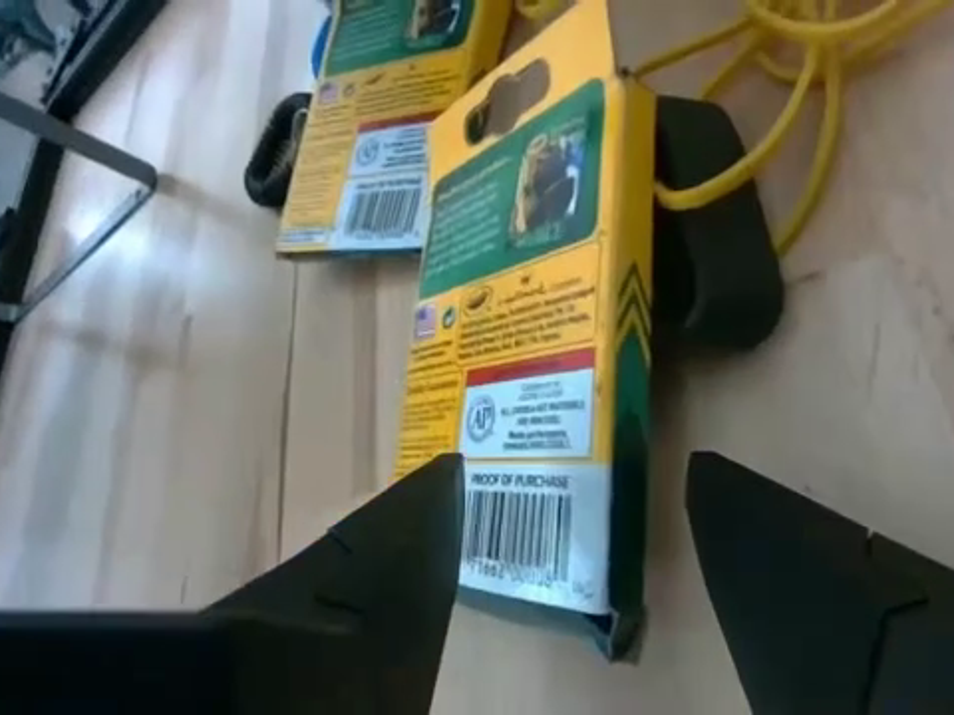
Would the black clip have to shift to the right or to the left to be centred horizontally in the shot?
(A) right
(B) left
B

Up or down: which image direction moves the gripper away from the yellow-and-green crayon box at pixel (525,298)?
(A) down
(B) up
A

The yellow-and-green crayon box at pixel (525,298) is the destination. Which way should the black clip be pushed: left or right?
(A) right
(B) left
B

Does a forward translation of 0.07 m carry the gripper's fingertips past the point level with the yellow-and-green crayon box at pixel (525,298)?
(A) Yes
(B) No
A

